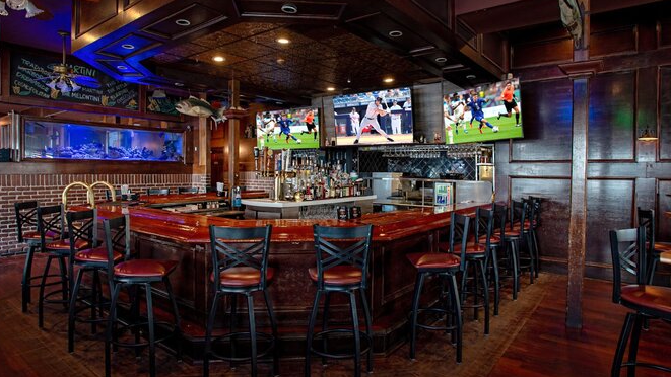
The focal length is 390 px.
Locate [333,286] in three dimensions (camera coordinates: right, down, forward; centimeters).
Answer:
(-1, 63, 255)

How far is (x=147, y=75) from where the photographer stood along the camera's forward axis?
17.4ft

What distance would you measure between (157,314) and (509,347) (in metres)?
2.96

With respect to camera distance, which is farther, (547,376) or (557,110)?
(557,110)

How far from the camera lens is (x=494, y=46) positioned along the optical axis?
5.42 meters

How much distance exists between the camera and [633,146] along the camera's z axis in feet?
16.6

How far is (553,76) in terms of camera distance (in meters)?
5.56

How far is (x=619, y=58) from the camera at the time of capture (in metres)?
5.11

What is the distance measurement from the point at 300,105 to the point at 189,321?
5.74m

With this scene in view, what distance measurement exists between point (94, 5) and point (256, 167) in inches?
217

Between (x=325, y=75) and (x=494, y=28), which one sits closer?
(x=494, y=28)

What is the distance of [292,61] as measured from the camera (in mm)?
5101

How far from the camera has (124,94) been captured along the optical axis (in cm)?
748

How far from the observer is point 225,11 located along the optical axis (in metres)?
3.20

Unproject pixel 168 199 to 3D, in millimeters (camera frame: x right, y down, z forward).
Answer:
(-2310, 147, 5393)

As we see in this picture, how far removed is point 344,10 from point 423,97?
3.62 m

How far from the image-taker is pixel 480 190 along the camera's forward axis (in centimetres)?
621

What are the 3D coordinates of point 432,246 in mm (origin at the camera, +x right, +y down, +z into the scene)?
(969, 582, 3944)

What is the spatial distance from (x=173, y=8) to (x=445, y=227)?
10.3 feet

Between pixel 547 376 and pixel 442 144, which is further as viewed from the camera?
pixel 442 144

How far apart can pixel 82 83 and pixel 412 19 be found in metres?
6.24

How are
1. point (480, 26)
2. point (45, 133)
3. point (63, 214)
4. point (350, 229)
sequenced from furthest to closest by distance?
point (45, 133), point (480, 26), point (63, 214), point (350, 229)

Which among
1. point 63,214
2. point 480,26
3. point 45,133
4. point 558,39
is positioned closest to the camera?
point 63,214
